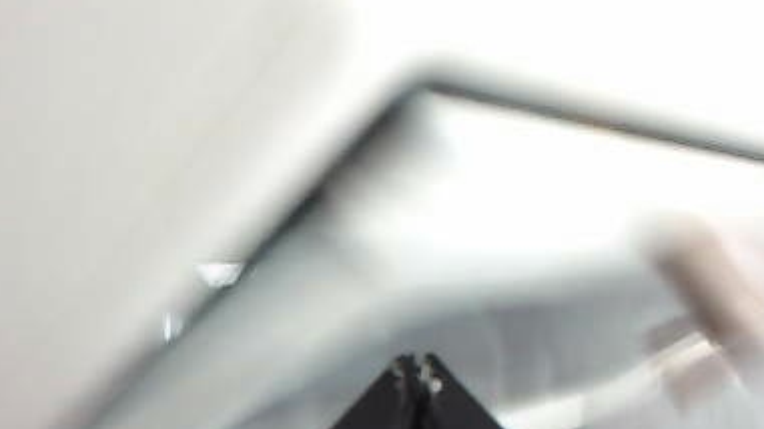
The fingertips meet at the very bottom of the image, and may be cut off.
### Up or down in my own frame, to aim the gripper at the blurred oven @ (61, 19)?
In the gripper's own frame, pointing straight at the blurred oven @ (61, 19) requires the gripper to move up.

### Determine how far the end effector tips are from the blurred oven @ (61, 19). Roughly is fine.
The fingertips are 0.08 meters from the blurred oven @ (61, 19).

